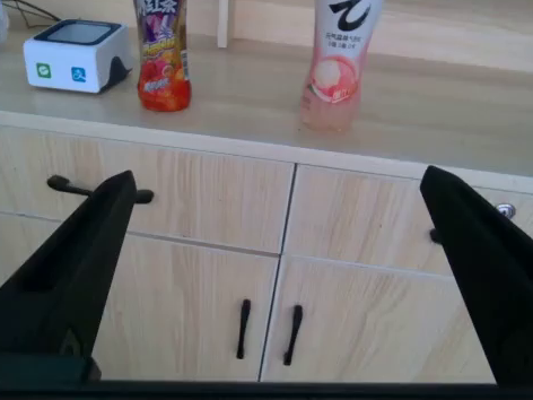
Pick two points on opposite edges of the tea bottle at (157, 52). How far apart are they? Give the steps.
Real span: about 5.0 cm
Edge pixels: (139, 53), (185, 51)
Span in the image = sqrt((185 - 139)^2 + (53 - 51)^2) = 46 px
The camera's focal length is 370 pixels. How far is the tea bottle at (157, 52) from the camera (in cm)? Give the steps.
Distance from the camera = focal length * real span / span in the image = 370 * 5.0 / 46 = 40.2 cm
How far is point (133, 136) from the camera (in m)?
0.397
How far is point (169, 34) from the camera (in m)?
0.388
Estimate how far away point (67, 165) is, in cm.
41.1
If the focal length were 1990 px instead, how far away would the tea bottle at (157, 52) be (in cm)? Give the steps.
Distance from the camera = focal length * real span / span in the image = 1990 * 5.0 / 46 = 216.3 cm
